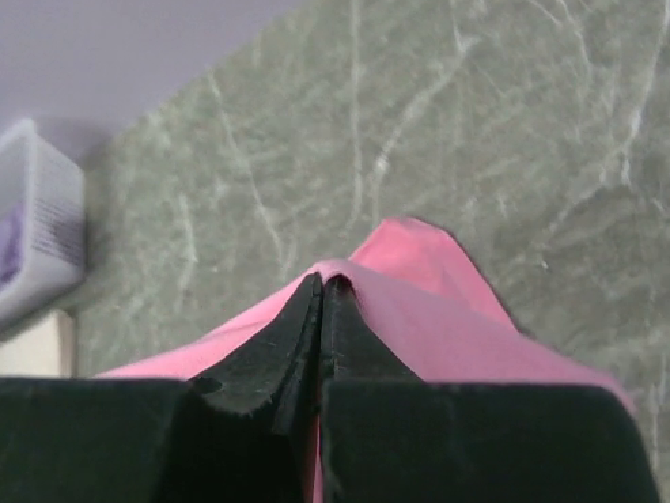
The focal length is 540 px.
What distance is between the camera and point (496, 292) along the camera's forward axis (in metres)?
0.430

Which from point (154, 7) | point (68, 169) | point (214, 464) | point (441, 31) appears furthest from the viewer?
point (68, 169)

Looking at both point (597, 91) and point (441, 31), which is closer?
point (597, 91)

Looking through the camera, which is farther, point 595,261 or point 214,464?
point 595,261

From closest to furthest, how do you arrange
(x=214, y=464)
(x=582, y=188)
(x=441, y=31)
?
(x=214, y=464), (x=582, y=188), (x=441, y=31)

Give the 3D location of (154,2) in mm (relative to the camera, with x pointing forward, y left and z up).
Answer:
(619, 215, 296)

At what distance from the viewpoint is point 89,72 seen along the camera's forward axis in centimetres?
69.8

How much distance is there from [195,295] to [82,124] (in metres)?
0.358

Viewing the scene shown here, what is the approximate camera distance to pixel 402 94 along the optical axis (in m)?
0.526

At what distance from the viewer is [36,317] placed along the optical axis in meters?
0.797

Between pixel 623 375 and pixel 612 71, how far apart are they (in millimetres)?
237

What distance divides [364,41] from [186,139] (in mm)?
277

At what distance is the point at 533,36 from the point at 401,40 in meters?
0.138

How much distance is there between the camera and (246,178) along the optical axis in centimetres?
62.3

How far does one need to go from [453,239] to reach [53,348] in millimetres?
560

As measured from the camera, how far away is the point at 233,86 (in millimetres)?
675

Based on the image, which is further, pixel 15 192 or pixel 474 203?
pixel 15 192

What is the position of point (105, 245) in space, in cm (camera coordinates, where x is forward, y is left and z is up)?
(75.0, 32.0, 0.9)

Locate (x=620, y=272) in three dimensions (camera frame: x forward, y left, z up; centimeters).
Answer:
(38.3, -20.8, -1.5)

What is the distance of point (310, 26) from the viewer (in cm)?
62.1

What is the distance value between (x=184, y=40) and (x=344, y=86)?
24.8 cm

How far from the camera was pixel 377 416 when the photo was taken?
0.108 feet

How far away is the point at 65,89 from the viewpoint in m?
0.717
